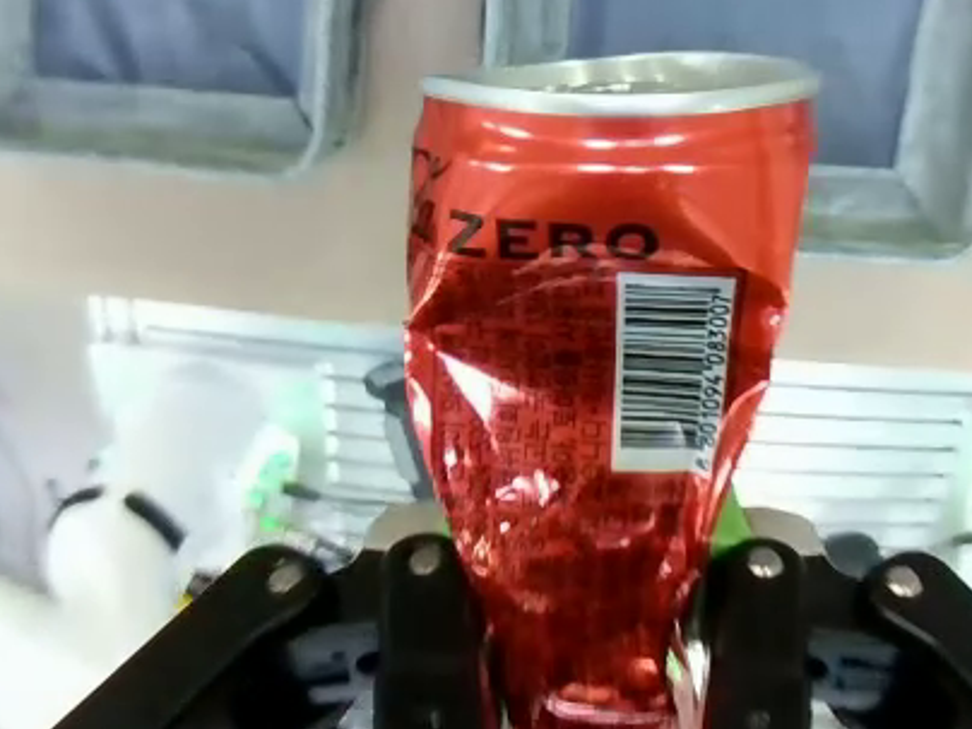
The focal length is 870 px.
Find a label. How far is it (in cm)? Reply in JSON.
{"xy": [674, 318], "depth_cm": 9.4}
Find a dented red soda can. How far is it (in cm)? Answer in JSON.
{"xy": [605, 205], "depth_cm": 9.0}
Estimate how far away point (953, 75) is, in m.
0.475
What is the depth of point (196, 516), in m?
0.631
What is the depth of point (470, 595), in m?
0.101
